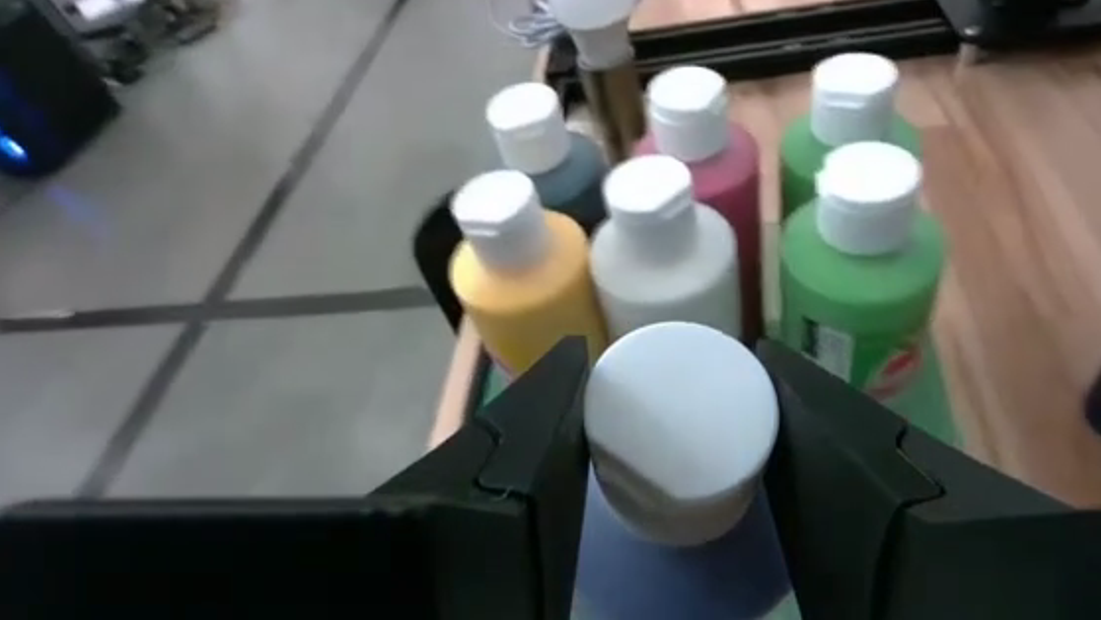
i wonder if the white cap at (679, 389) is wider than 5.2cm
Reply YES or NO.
NO
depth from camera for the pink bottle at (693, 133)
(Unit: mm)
The pink bottle at (693, 133) sits about 225mm away.
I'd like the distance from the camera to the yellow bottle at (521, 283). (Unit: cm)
About 21.3cm from the camera.
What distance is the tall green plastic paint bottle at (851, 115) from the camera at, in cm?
I'd estimate 21.3cm.
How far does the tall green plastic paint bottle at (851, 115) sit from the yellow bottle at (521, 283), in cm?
About 12.4cm, straight-line.
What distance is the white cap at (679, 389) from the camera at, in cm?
Somewhere near 8.6cm.
